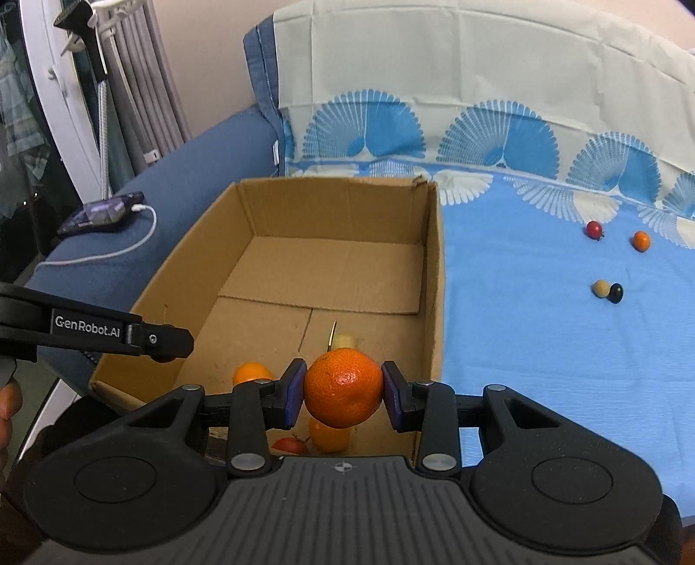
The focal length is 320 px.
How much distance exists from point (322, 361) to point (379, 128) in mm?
624

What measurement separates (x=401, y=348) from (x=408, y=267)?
0.125 meters

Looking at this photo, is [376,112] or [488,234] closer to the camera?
[488,234]

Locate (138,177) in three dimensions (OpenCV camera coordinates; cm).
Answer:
(-36.4, -20.3, 46.7)

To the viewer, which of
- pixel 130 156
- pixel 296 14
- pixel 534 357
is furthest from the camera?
pixel 130 156

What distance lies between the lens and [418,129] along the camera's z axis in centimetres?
60.1

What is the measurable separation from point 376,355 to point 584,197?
22.47 inches

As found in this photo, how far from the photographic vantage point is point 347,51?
0.542m

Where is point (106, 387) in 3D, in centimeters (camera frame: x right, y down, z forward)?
(-20.1, 8.1, 21.1)

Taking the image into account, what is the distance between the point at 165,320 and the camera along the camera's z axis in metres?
0.319

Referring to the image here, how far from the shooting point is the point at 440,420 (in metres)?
0.074

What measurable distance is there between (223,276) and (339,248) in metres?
0.169

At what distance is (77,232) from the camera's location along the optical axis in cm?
34.4

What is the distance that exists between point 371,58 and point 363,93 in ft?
0.263

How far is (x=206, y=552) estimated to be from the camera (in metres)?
0.032

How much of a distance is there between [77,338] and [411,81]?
2.220ft

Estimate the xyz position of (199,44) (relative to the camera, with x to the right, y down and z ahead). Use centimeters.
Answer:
(-45.6, -77.6, 72.8)

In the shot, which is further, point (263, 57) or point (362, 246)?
point (263, 57)

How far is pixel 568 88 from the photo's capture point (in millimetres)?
446

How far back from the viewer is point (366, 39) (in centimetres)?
51.8

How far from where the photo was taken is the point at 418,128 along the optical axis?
601 millimetres

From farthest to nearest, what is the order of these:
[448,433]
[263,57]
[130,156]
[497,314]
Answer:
[130,156], [263,57], [497,314], [448,433]
